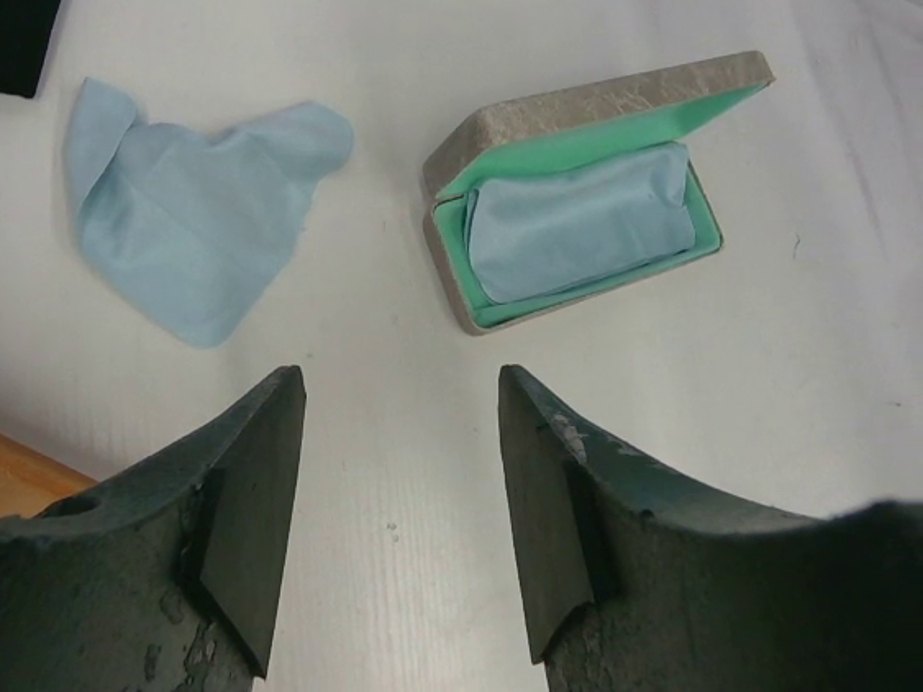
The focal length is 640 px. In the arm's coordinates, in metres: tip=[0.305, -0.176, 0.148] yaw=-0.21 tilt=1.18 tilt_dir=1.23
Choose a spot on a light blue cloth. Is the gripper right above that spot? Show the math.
Light blue cloth: at (189, 220)
Where the gripper would land: (305, 426)
Gap right in the image ≈ -0.053 m
Gap up in the image ≈ 0.083 m
Image right, in the arm's axes = (cos(yaw), sin(yaw)) = (cos(-0.21), sin(-0.21)) = (0.978, -0.208)
Image up, in the arm's axes = (-sin(yaw), cos(yaw)) = (0.208, 0.978)
Move = gap right × image right + gap up × image up = -0.053 × (0.978, -0.208) + 0.083 × (0.208, 0.978) = (-0.035, 0.092) m
Goal = tip + move = (0.305, -0.176) + (-0.035, 0.092) = (0.270, -0.084) m
Distance to move = √((-0.035)² + 0.092²) = 0.098 m
Lined up (within 0.02 m)? 0.098 ≥ 0.02, so no
